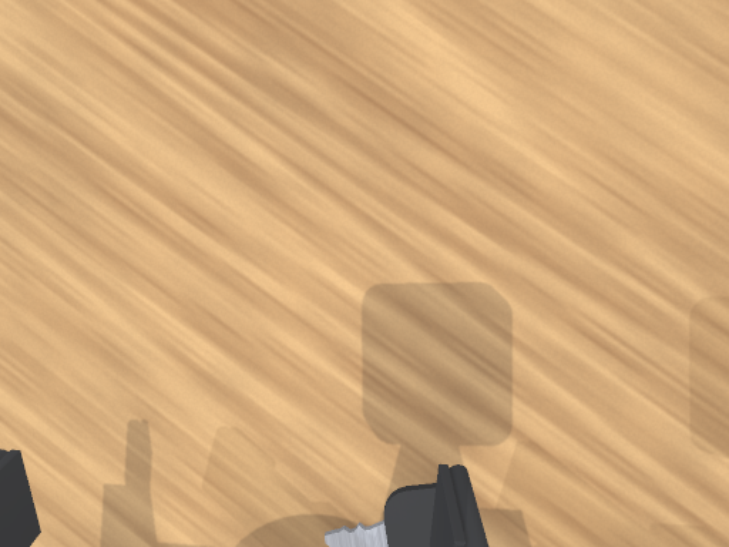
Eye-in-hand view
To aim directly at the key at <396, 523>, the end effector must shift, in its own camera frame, down.
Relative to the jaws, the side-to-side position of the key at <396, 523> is four centimetres to the right.
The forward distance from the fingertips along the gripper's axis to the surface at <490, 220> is five centimetres.
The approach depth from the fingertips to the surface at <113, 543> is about three centimetres.
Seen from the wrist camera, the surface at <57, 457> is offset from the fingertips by seven centimetres to the left.
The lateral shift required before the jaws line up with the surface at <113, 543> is five centimetres to the left.
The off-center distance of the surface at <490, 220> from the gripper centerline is six centimetres to the right.
